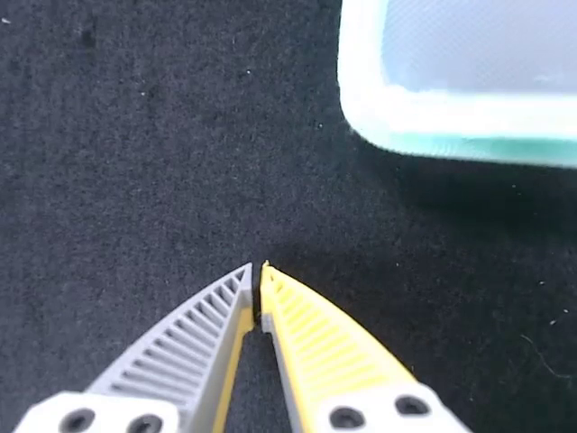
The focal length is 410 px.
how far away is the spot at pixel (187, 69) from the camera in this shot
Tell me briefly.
5.7in or so.
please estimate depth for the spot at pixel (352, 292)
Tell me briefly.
Around 5.4in.
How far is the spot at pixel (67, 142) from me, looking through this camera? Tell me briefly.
Somewhere near 5.7in.
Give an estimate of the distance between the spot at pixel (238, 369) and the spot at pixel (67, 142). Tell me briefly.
It's about 3.9in.
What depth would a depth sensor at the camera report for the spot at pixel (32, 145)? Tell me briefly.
5.7in from the camera.
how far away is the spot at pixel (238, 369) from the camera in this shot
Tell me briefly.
I'd say 5.3in.
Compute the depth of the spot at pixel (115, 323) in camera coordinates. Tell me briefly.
5.5in, roughly.
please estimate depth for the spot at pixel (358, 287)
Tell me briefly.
The depth is 5.4in.
